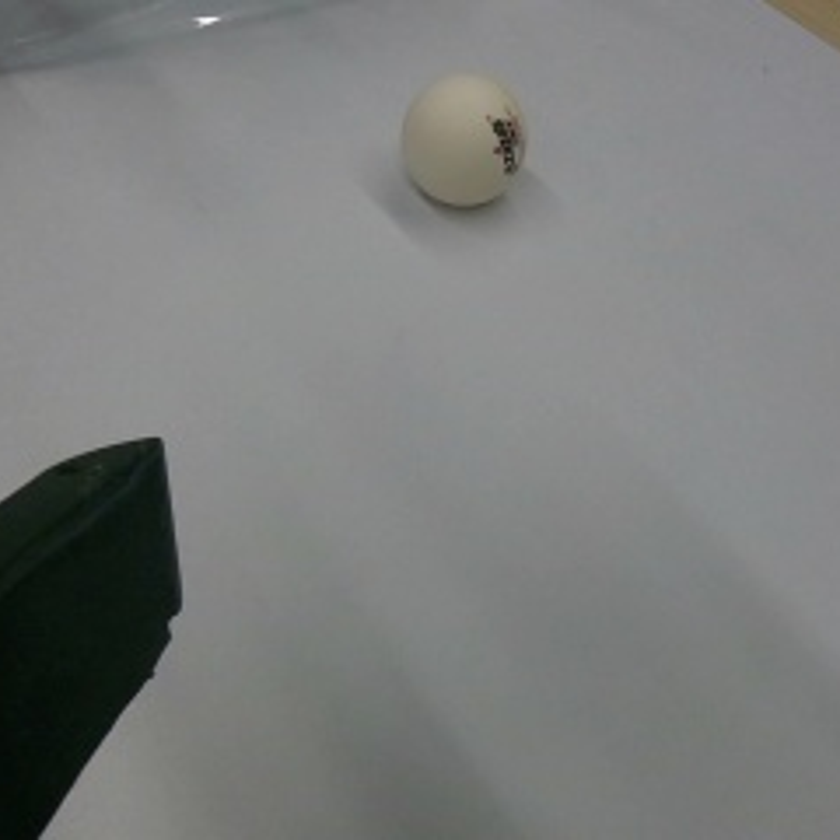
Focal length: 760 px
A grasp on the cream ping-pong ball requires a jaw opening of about 3.7 cm.
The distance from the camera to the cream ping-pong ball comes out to 22.3 cm.
